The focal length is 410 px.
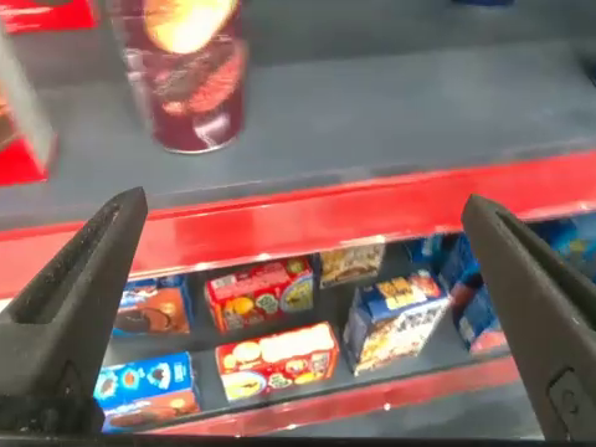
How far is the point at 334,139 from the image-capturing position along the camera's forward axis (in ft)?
0.870

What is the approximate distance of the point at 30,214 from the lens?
8.42 inches

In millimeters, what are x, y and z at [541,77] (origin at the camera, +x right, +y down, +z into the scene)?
(193, -116, 333)

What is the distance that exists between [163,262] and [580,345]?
0.664 feet

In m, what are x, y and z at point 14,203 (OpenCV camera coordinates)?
(-0.160, -0.012, 0.217)

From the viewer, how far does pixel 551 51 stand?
0.366 m

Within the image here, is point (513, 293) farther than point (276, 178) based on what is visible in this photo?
No

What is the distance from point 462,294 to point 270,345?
29.8 centimetres

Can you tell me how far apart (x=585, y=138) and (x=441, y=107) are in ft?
0.310

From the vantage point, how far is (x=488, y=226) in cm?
11.3

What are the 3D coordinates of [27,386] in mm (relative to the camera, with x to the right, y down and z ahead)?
(-45, 27, 63)

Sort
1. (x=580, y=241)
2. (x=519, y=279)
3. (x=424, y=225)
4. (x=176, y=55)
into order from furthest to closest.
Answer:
(x=580, y=241) > (x=424, y=225) > (x=176, y=55) > (x=519, y=279)

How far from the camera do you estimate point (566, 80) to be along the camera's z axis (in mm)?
333

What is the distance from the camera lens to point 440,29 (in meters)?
0.387

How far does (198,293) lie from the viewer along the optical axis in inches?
24.15

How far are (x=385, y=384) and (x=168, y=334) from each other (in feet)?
1.029

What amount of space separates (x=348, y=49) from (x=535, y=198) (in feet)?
0.616

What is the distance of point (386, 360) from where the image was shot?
1.805 ft

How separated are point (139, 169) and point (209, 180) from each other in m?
0.044

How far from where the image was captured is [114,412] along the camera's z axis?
45.2cm

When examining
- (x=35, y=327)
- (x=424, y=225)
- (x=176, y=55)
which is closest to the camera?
(x=35, y=327)

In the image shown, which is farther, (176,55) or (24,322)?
(176,55)

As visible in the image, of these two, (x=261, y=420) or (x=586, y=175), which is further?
(x=261, y=420)
